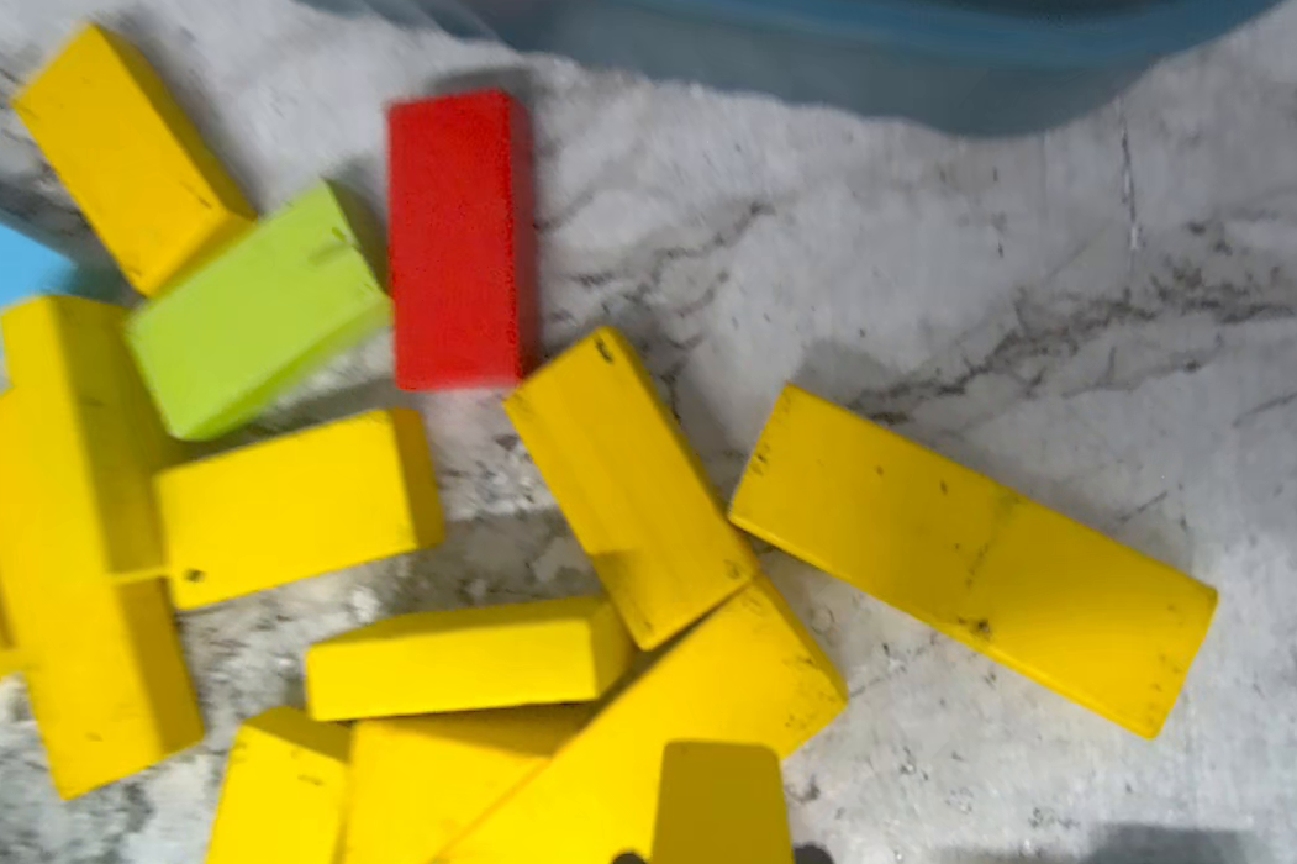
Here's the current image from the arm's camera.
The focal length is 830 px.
Is it wrong to say the yellow bar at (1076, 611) isn't to the left of the red block at (459, 142)? Format: JSON
Answer: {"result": "no"}
If this photo were printed on thin paper and viewed through the back against a light, would the yellow bar appear to the right or left of the red block at (459, 142)? Format: JSON
Answer: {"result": "left"}
